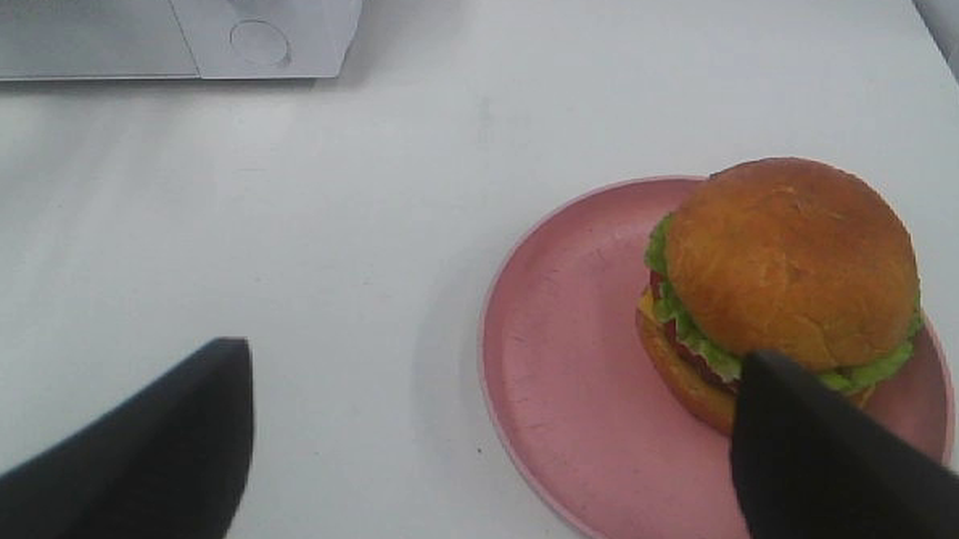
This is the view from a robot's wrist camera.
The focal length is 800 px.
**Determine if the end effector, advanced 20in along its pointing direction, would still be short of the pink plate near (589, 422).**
no

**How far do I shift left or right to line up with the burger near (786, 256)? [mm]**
113mm right

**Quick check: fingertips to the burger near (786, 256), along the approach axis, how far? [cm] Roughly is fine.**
18cm

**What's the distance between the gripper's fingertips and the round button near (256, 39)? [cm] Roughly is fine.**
43cm

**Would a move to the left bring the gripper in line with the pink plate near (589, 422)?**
no

